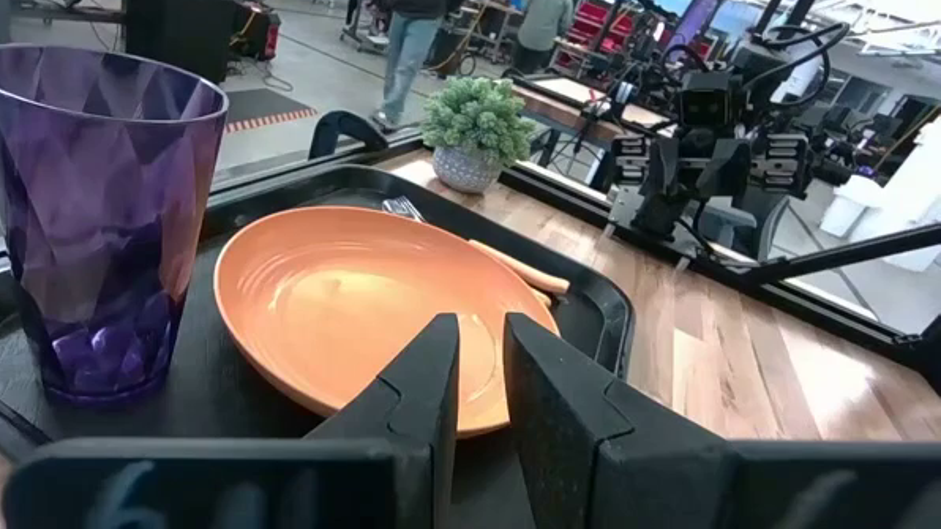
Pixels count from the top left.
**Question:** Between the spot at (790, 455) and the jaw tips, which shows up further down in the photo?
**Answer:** the spot at (790, 455)

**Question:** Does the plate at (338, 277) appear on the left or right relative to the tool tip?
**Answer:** left

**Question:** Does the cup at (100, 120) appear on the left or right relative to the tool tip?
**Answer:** left

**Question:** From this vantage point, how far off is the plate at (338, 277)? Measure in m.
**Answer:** 0.411

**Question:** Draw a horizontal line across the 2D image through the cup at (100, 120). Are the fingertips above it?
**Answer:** no

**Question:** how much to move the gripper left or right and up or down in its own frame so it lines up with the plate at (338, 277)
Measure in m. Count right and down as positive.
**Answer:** -0.092, 0.106

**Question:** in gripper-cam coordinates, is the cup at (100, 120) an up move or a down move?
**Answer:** up

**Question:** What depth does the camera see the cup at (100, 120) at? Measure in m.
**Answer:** 0.185

